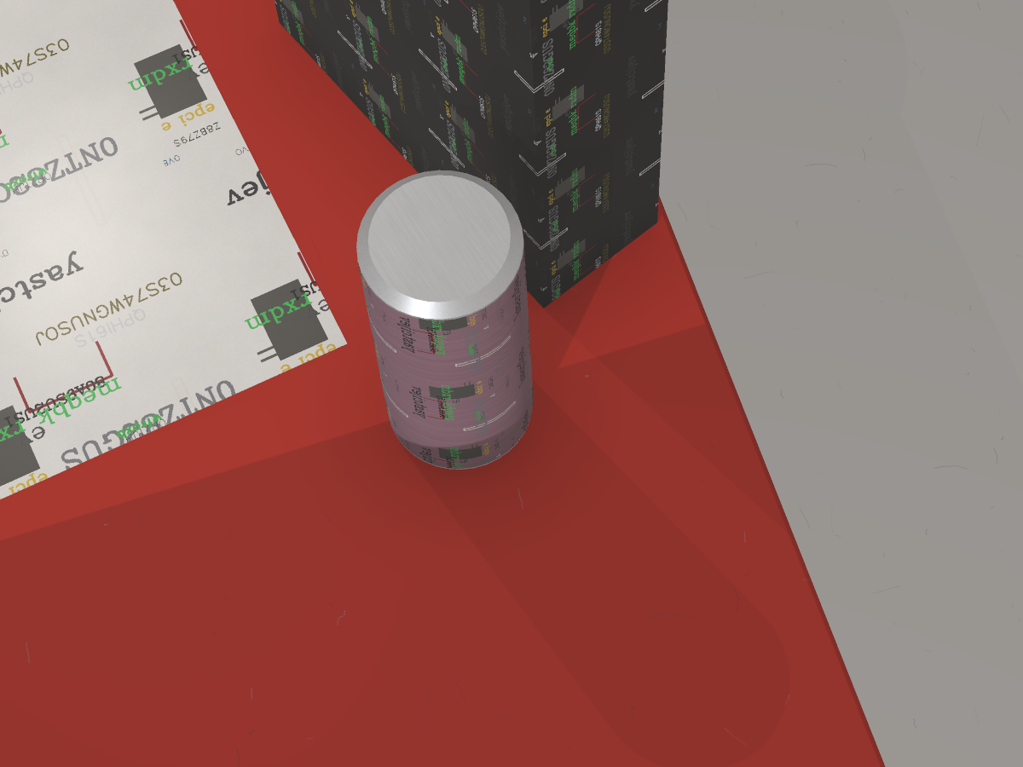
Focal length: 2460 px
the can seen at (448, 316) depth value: 76.8 cm
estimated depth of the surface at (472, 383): 81.6 cm
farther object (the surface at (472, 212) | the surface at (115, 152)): the surface at (115, 152)
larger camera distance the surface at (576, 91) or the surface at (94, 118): the surface at (94, 118)
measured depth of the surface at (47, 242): 93.0 cm
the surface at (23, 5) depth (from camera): 97.3 cm
